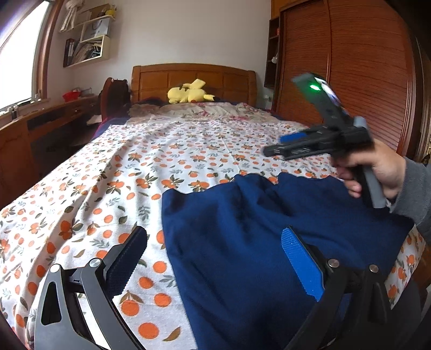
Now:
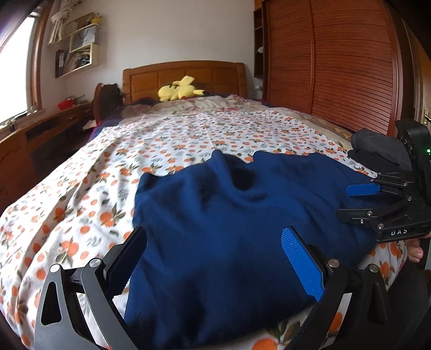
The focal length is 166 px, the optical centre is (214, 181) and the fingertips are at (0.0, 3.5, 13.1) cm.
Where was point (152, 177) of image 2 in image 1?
[177, 195]
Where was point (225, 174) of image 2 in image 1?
[258, 197]
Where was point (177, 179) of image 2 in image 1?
[209, 201]
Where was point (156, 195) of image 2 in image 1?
[191, 220]
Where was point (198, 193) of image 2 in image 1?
[236, 219]
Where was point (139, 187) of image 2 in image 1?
[166, 207]
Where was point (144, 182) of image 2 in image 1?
[171, 201]
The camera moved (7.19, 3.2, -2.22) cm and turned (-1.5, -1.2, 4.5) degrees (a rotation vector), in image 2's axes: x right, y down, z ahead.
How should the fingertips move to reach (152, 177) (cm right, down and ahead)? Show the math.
Same point in image 1: (177, 195)
Lens distortion: too large to triangulate
Depth by eye ≈ 33.7 cm
Right of the camera ≈ -13.4 cm
Down from the camera ≈ -0.8 cm
Offset = (right, down, depth) − fingertips = (-13.4, -0.8, 33.7) − (0.0, 3.5, 13.1) = (-13.4, -4.3, 20.6) cm
Between the fingers? no
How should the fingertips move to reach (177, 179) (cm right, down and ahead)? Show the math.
Same point in image 1: (209, 201)
Lens distortion: small
With the camera's turn undone = (209, 201) rotated by (1.5, 1.2, -4.5) degrees = (214, 197)
Parallax in x = 214 − 177 = 37 px
Pixels from centre = 214 − 214 = 0 px
Depth = (focal length × move right − pixels from centre × move ahead) / parallax = (166 × 7.19 − 0 × (-2.22)) / 37 = (1193.54 − 0) / 37 = 1193.54 / 37 = 32.3 cm
Right of the camera = (x − centre x) × depth / focal length = (177 − 214) × 32.3 / 166 = -7.2 cm
Down from the camera = (y − centre y) × depth / focal length = (179 − 181) × 32.3 / 166 = -0.4 cm
Offset = (right, down, depth) − fingertips = (-7.2, -0.4, 32.3) − (0.0, 3.5, 13.1) = (-7.2, -3.9, 19.2) cm
Between the fingers? no
